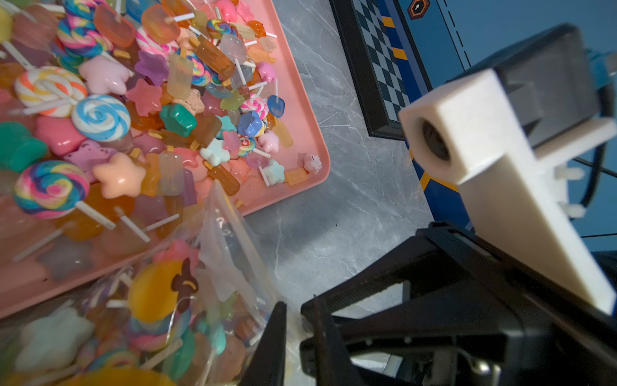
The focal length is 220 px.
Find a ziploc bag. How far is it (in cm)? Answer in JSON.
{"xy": [168, 322], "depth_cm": 10.3}
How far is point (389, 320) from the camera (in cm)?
9.2
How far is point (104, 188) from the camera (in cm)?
11.6
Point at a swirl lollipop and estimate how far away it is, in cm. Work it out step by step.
Pixel: (101, 118)
Edge pixels: (99, 141), (102, 94)
Apparent size = √((102 - 99)² + (141 - 94)²) = 47 px
True size ≈ 2.7 cm
Depth = focal length · true size / apparent size = 220 · 2.7 / 47 = 12.6 cm
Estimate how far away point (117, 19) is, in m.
0.142
